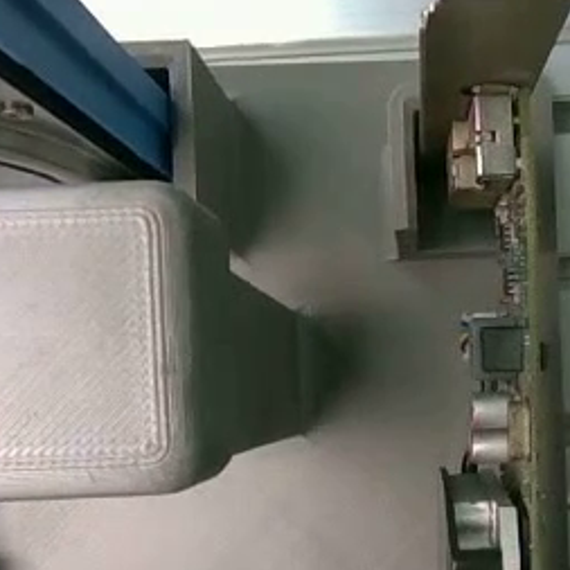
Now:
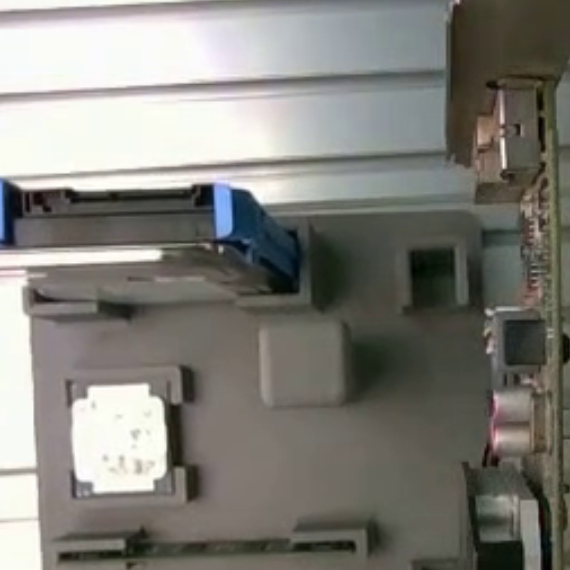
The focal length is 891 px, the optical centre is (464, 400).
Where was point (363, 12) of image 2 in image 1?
out of view
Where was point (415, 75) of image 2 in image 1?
out of view
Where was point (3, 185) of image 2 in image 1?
out of view
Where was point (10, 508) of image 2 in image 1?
out of view
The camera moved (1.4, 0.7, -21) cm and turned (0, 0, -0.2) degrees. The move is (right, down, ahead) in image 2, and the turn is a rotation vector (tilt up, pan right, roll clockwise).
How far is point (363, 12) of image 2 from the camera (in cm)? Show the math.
In image 1: out of view, so can't triangulate
Depth ≈ 42.7 cm
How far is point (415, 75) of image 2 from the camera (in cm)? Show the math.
In image 1: out of view, so can't triangulate
Depth ≈ 43.0 cm
